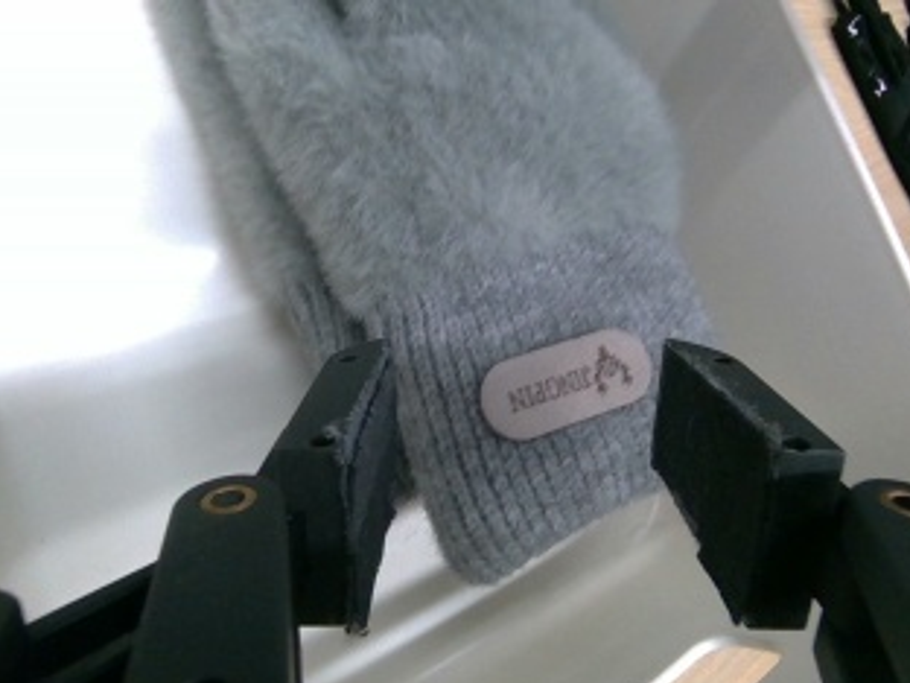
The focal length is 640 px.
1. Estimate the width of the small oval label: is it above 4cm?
No
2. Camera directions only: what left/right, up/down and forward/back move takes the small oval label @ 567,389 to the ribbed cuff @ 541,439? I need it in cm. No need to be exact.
left 1, down 1, back 0
